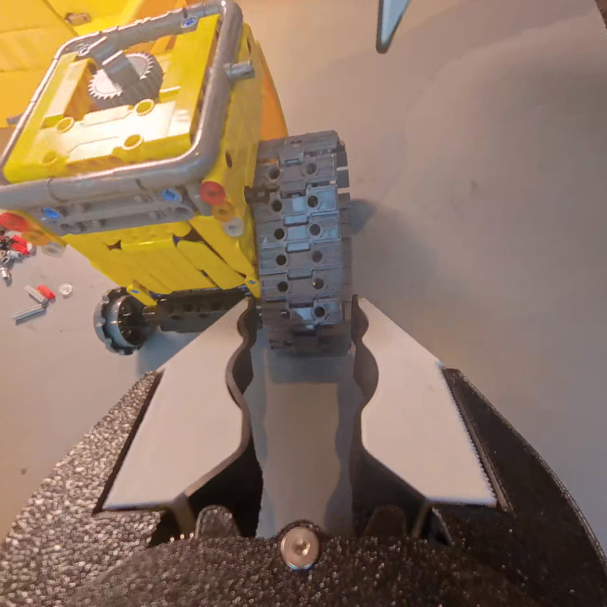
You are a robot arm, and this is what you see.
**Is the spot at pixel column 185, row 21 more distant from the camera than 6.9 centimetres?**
Yes

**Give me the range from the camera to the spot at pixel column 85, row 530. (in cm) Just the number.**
5.5

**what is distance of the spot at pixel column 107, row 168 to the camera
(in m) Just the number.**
0.117

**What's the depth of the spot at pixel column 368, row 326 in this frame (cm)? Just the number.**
11.5

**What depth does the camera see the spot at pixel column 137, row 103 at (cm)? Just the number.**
13.4

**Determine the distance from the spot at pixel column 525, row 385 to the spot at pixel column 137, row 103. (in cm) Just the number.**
20.7

